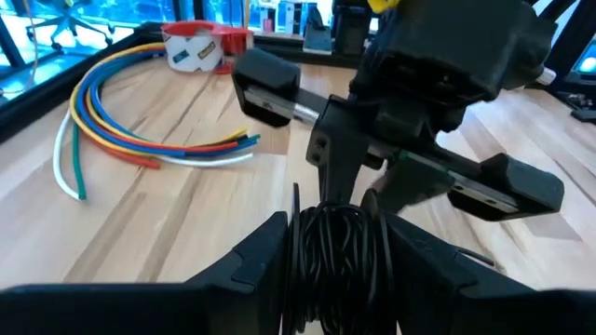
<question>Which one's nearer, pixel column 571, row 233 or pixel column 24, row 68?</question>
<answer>pixel column 571, row 233</answer>
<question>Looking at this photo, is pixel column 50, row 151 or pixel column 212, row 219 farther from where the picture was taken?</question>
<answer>pixel column 50, row 151</answer>
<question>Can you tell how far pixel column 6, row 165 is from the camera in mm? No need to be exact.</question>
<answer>267</answer>
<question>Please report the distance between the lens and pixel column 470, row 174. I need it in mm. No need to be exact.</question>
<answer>163</answer>
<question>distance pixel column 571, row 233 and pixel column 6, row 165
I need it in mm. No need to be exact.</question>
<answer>508</answer>
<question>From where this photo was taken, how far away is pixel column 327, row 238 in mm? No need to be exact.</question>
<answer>96</answer>
